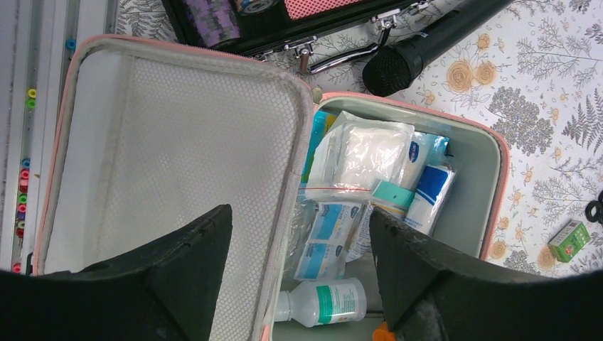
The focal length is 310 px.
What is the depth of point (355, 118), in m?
0.30
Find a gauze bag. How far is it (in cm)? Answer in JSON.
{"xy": [363, 152], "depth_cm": 30.8}
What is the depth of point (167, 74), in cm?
24.7
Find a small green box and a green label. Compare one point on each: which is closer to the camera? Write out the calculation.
Small green box: at (569, 240), depth ~ 45.7 cm
Green label: at (328, 302), depth ~ 30.8 cm
Compare the depths: 30.8 < 45.7
Closer to the camera: green label
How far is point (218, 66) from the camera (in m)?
0.24
